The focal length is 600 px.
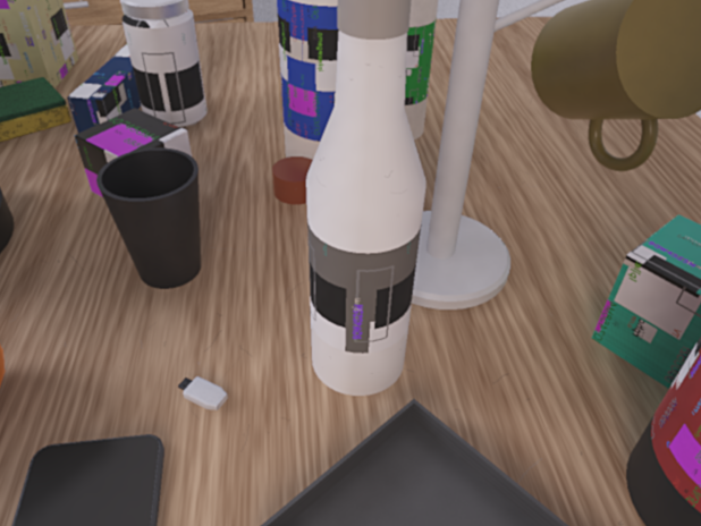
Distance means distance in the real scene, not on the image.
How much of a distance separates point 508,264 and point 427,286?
0.225 ft

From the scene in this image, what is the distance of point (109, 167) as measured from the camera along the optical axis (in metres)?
0.40

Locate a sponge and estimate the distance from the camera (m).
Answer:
(10, 113), 0.579 m

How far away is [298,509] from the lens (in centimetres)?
30.3

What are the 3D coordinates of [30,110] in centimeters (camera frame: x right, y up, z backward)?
(-31.7, 15.1, -58.7)

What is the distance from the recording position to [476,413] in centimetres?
36.1

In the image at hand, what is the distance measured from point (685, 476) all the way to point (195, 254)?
0.33 m

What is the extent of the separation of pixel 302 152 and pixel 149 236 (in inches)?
7.35

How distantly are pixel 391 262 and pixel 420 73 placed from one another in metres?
0.32

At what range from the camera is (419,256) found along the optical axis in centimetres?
44.8

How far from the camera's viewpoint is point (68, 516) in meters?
0.30

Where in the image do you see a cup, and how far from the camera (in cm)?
(157, 220), 38.7 cm

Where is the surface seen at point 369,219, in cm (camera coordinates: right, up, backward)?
(0.9, 2.0, -27.9)

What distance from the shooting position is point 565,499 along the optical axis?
321 millimetres

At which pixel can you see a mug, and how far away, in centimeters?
(639,57), 35.9 centimeters

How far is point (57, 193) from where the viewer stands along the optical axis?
52.4 cm

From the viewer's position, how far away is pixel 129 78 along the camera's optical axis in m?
0.62
